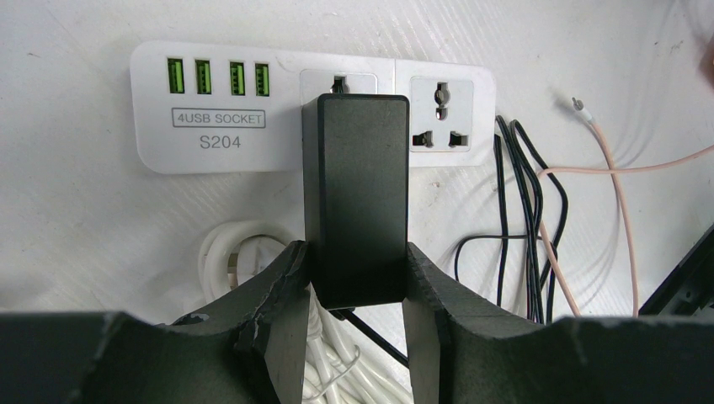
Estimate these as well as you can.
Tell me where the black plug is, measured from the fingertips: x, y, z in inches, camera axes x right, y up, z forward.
[-0.1, 0.8, -0.9]
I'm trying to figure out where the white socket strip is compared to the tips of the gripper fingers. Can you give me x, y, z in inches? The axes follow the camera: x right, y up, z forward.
[-2.6, 2.0, 0.3]
